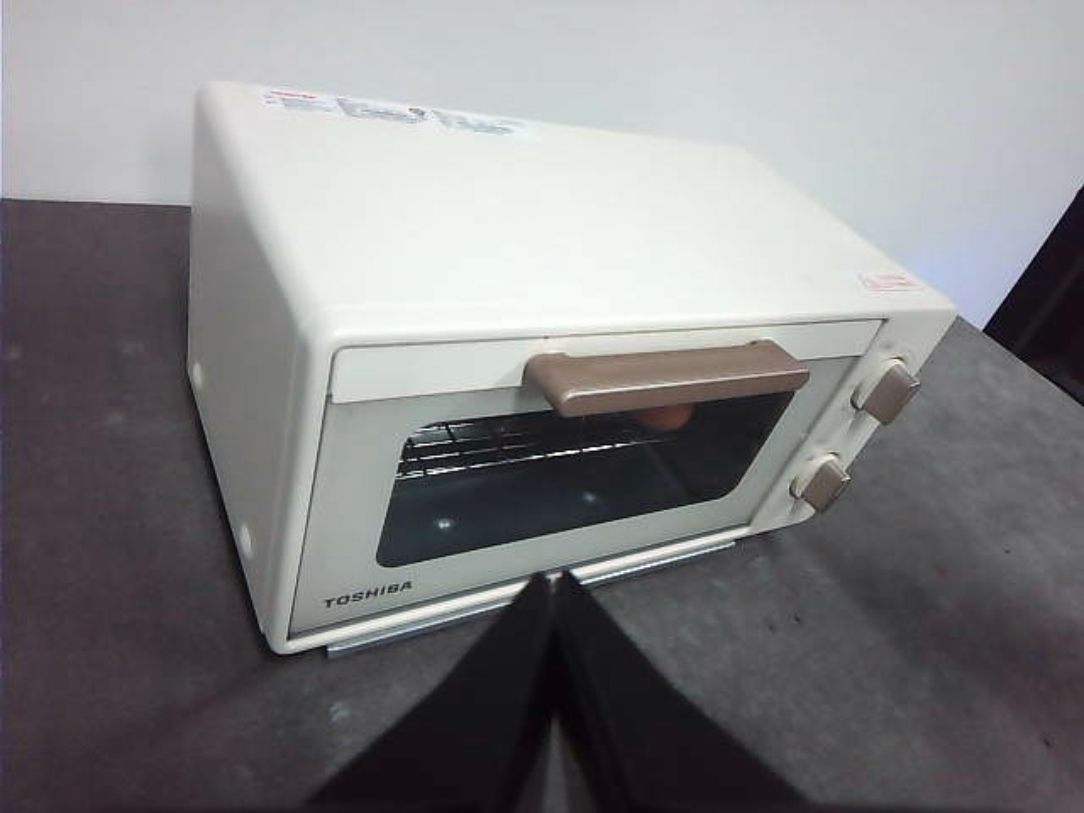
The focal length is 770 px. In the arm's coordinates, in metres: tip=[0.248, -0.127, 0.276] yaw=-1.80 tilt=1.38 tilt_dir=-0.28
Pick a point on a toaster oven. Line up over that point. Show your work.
Toaster oven: at (498, 351)
Where the gripper would land: below the picture
Gap right in the picture ≈ -0.010 m
Gap up in the picture ≈ 0.162 m
Picture right, in the arm's axes = (cos(yaw), sin(yaw)) = (cos(-1.80), sin(-1.80)) = (-0.227, -0.974)
Picture up, in the arm's axes = (-sin(yaw), cos(yaw)) = (0.974, -0.227)
Move = gap right × picture right + gap up × picture up = -0.010 × (-0.227, -0.974) + 0.162 × (0.974, -0.227) = (0.160, -0.027) m
Goal = tip + move = (0.248, -0.127) + (0.160, -0.027) = (0.408, -0.154) m
Distance to move = √(0.160² + (-0.027)²) = 0.162 m
Already lined up (within 0.02 m)? 0.162 ≥ 0.02, so no
